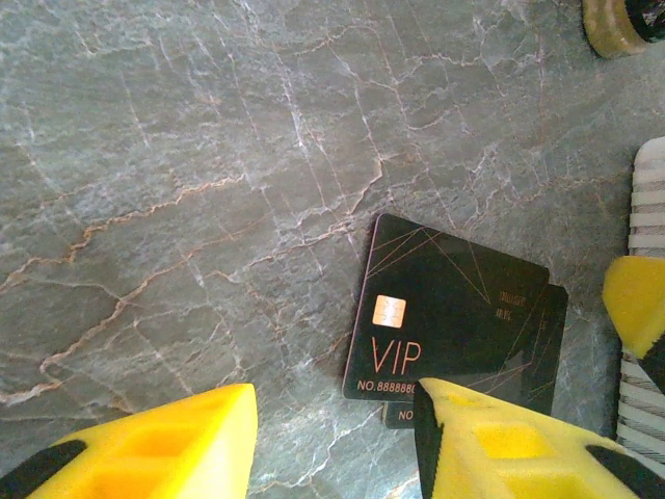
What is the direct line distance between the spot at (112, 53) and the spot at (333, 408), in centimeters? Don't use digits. Ten centimetres
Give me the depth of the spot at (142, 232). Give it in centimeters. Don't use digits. Nine centimetres
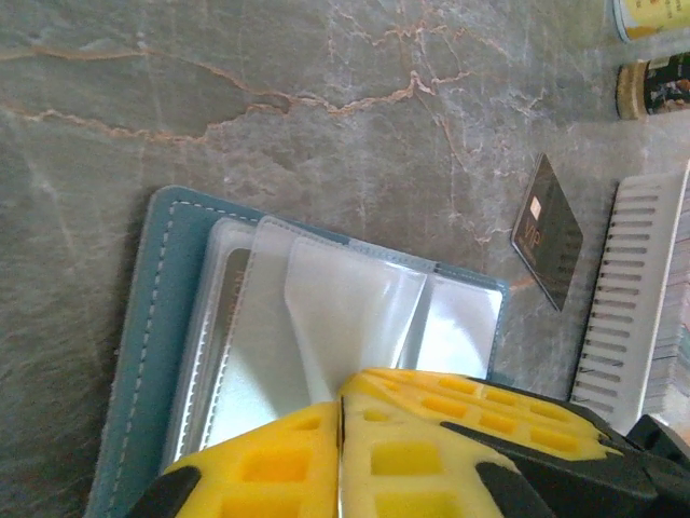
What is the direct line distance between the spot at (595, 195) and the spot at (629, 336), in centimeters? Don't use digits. Nine centimetres
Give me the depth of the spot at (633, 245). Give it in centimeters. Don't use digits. Twenty-eight centimetres
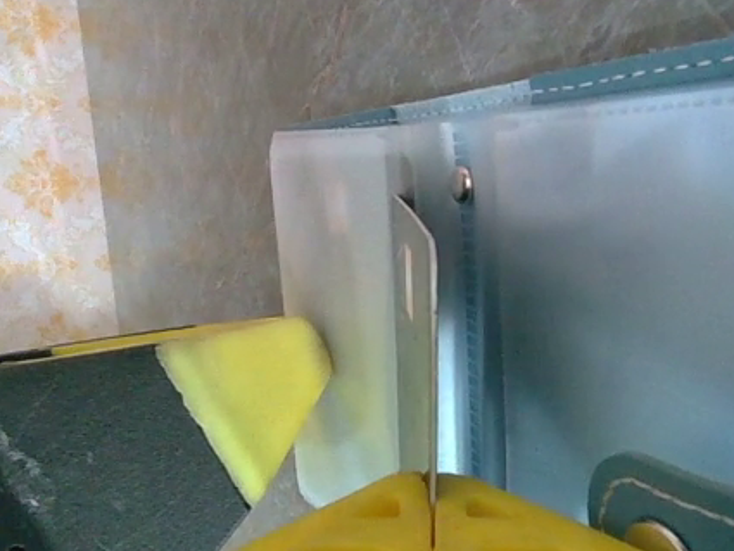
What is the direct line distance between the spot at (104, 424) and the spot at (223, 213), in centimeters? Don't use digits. Fourteen centimetres
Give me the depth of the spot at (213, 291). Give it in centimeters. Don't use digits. Twenty-nine centimetres
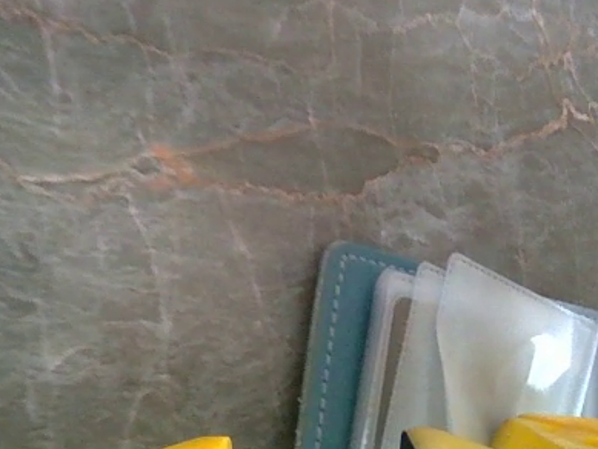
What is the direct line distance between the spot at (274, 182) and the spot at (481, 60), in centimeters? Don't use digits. Seven centimetres
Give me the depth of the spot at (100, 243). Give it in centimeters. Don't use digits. Eleven centimetres
